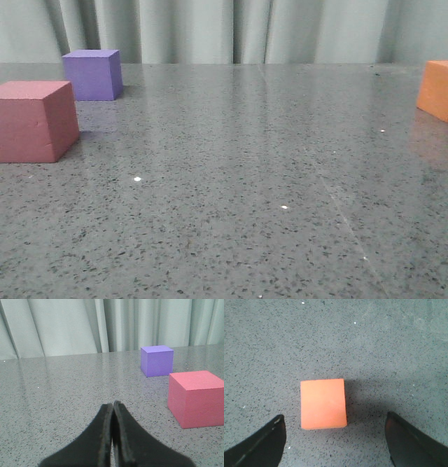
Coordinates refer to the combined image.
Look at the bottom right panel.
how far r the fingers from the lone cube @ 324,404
approx. 0.110 meters

